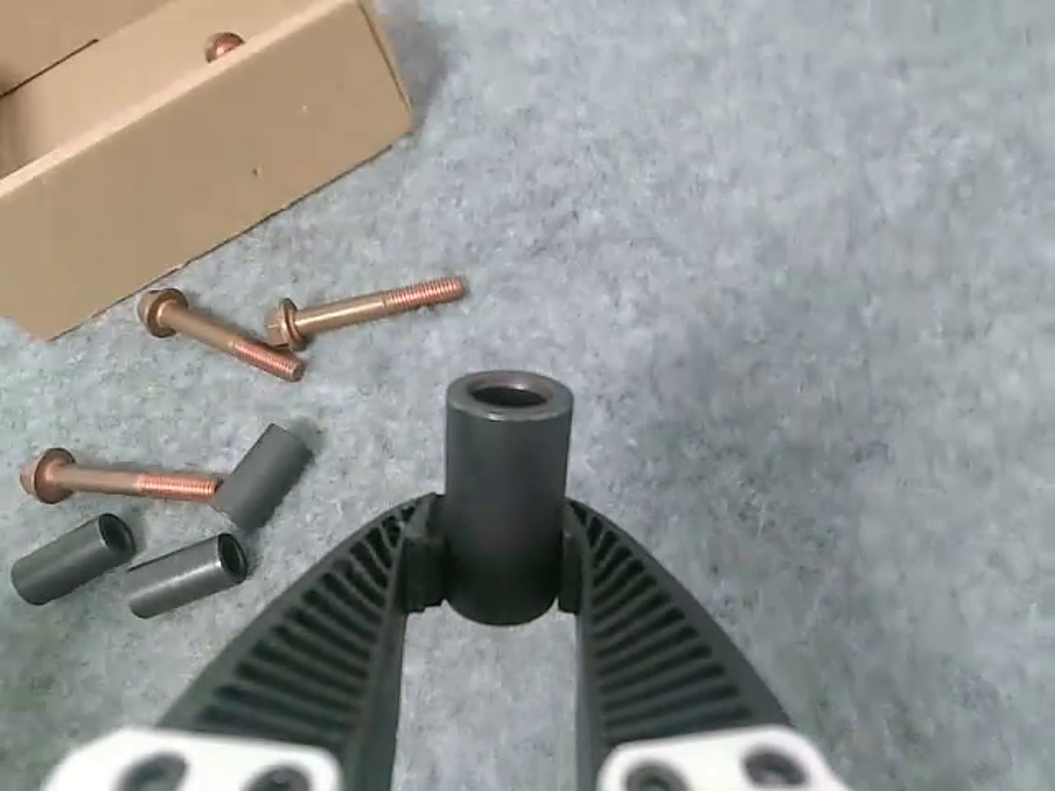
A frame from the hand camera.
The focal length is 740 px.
Q: How wide does the hand have to open to take the sleeve (centimetres)? Just the number.
A: 2
Q: What is the length of the sleeve at its widest or tallest, whichever is longer (centimetres)? Just the number.
A: 4
